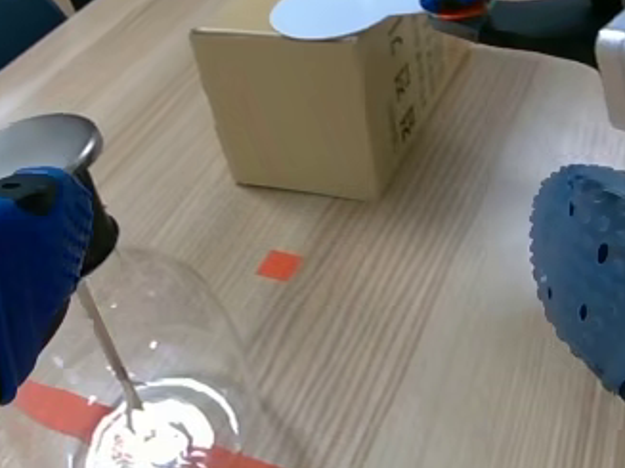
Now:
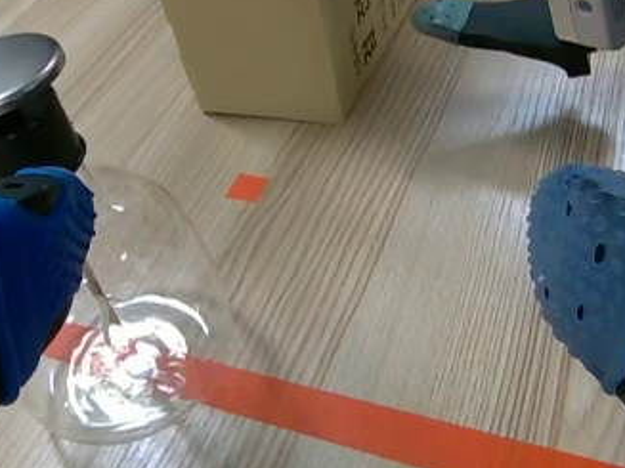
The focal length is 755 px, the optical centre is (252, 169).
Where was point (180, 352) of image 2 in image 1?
[205, 441]
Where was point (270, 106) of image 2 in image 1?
[305, 180]
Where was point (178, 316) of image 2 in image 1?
[203, 400]
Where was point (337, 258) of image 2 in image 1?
[371, 347]
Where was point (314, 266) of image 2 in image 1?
[347, 354]
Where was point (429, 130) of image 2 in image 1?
[468, 213]
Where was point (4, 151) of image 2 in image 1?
hidden
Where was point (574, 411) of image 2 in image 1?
out of view
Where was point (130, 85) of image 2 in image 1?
[163, 150]
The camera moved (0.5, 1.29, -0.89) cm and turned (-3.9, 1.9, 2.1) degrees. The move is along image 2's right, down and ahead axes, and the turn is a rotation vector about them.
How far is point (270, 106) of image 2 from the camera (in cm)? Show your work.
Match in image 1: (305, 180)
Lens distortion: small
With the camera's turn undone = (305, 180) rotated by (3.9, -1.9, -2.1) degrees = (279, 127)
Disparity in y = 127 - 106 = 21 px
Pixels from centre = 127 - 169 = -42 px
Depth = (focal length × move down - pixels from centre × move ahead) / disparity = (755 × 1.29 - (-42) × (-0.89)) / 21 = (973.95 - 37.38) / 21 = 936.57 / 21 = 44.6 cm
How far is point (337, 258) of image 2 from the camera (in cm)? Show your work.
Match in image 1: (371, 347)
Lens distortion: small
With the camera's turn undone = (371, 347) rotated by (3.9, -1.9, -2.1) degrees = (349, 289)
Disparity in y = 289 - 258 = 31 px
Pixels from centre = 289 - 169 = 120 px
Depth = (focal length × move down - pixels from centre × move ahead) / disparity = (755 × 1.29 - 120 × (-0.89)) / 31 = (973.95 - (-106.8)) / 31 = 1080.75 / 31 = 34.9 cm
